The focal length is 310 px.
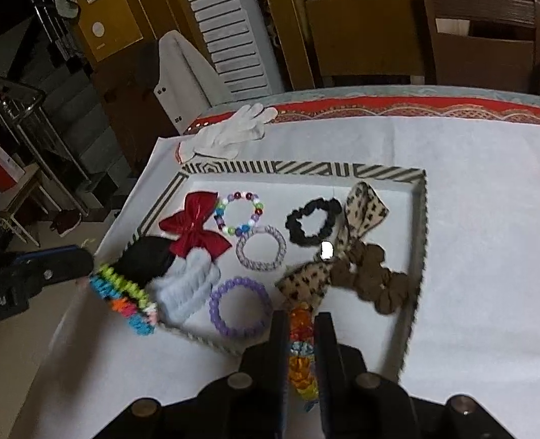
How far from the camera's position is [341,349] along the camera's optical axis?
92 mm

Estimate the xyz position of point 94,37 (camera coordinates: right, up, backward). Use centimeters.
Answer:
(-71.8, 73.7, -93.8)

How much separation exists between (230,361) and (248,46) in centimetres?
105.0

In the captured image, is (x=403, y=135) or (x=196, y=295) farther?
(x=403, y=135)

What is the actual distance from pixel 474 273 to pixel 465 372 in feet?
0.320

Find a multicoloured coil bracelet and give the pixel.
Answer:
(123, 299)

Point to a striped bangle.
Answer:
[261,249]

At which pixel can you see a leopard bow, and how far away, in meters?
[356,219], 0.279 meters

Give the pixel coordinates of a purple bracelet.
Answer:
(239, 307)

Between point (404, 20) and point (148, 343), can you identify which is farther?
point (404, 20)

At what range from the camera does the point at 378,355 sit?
0.730 ft

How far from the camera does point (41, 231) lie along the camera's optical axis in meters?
2.288

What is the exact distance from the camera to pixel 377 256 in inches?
10.23

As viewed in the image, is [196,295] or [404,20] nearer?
[196,295]

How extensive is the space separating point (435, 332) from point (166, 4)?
119.3cm

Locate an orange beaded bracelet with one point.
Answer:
(300, 365)

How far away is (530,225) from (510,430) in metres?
0.216

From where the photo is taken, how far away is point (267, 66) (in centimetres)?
107.8

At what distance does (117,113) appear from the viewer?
104.6 cm

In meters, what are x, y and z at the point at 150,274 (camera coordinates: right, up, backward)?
(-0.137, -0.061, -0.333)

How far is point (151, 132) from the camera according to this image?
108.6cm

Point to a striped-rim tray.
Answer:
[300, 169]

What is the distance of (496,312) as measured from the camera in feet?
0.685
